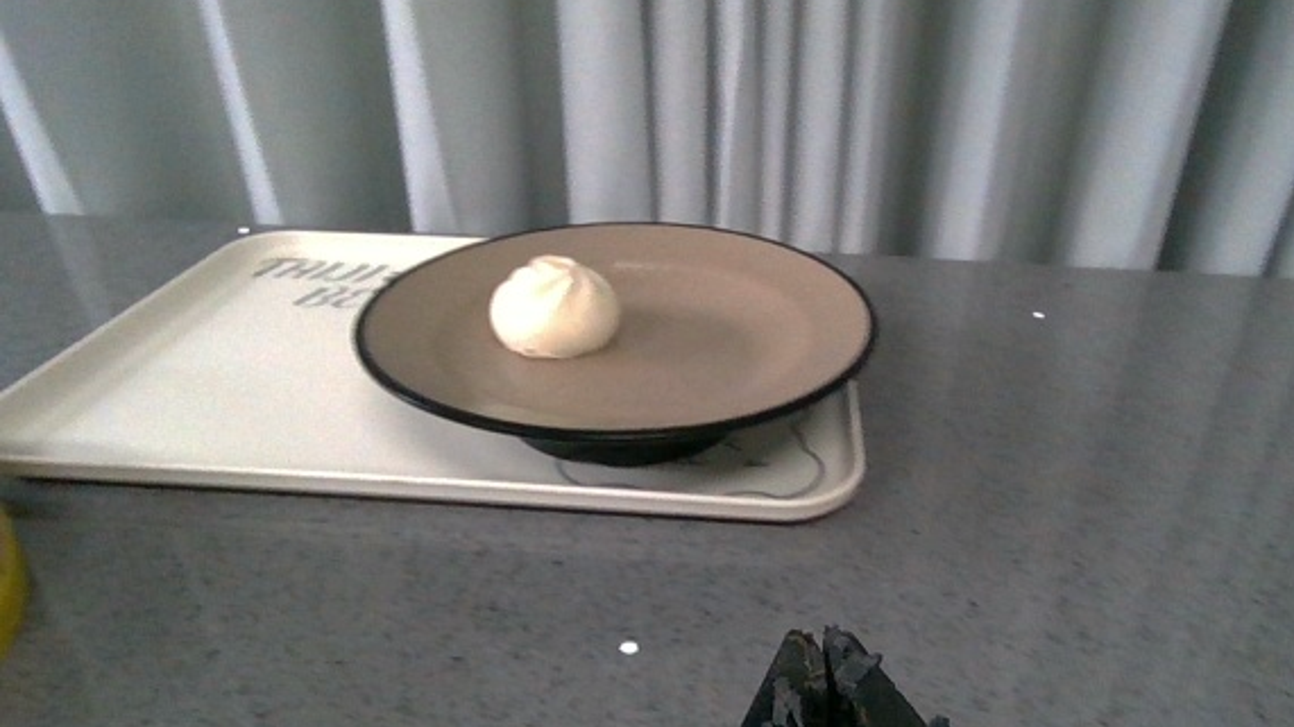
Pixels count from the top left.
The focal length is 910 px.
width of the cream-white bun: 2.3 inches.
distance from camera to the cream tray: 17.9 inches.
